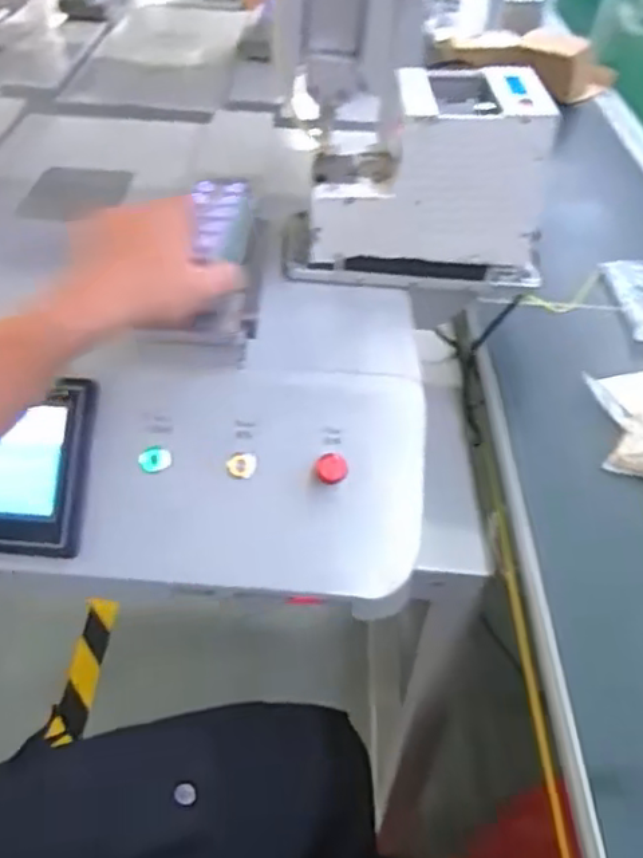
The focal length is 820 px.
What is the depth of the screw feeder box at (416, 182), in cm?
77.0
